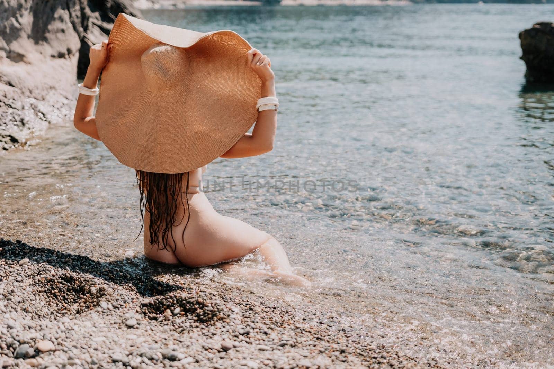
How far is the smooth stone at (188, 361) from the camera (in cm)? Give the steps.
Opposite edges: (179, 363), (195, 359)
True span ≈ 7.5 cm
Apparent span = √((195 - 179)² + (363 - 359)²) = 16 px
Focal length ≈ 500 px
Depth = focal length × true span / apparent span = 500 × 7.5 / 16 = 234.4 cm
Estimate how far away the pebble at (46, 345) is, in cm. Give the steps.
Opposite edges: (35, 346), (54, 346)
True span ≈ 9.2 cm
Apparent span = 54 - 35 = 19 px
Depth = focal length × true span / apparent span = 500 × 9.2 / 19 = 242.1 cm
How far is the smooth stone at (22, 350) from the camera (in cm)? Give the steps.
Opposite edges: (14, 352), (34, 352)
True span ≈ 9.2 cm
Apparent span = 34 - 14 = 20 px
Depth = focal length × true span / apparent span = 500 × 9.2 / 20 = 230.0 cm
